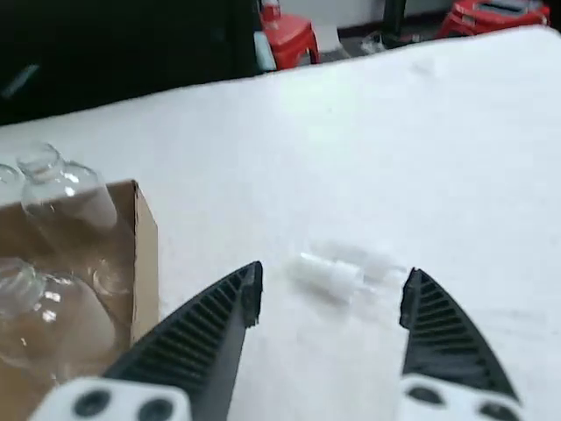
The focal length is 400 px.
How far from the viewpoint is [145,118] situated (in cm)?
44.1

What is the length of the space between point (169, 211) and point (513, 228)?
0.270 meters

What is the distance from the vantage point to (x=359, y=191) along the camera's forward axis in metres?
0.335

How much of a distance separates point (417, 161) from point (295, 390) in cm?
22.1

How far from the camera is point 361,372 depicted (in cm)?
23.6

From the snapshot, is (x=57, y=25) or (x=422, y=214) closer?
(x=422, y=214)

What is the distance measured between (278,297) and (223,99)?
10.44 inches

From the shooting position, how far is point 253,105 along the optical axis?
1.436ft

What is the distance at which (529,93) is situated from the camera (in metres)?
0.406

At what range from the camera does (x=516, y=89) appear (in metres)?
0.413

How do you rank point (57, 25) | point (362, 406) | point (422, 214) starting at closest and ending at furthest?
point (362, 406)
point (422, 214)
point (57, 25)

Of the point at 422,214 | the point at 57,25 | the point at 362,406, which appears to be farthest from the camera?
the point at 57,25

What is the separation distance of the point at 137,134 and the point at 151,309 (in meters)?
0.231

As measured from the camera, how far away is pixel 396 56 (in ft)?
1.577

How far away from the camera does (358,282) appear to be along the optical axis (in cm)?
26.2

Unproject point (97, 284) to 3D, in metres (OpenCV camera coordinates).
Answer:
(-0.130, 0.058, 0.294)

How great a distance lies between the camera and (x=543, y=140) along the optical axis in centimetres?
35.6

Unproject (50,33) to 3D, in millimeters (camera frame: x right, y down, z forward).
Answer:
(-271, -208, 481)

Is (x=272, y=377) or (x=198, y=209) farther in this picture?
(x=198, y=209)

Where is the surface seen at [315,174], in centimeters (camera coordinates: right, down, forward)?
(3.6, -2.9, 35.4)

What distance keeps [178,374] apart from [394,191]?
277 millimetres

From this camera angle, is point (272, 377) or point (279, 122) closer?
point (272, 377)

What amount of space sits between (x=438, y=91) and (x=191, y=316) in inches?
15.83
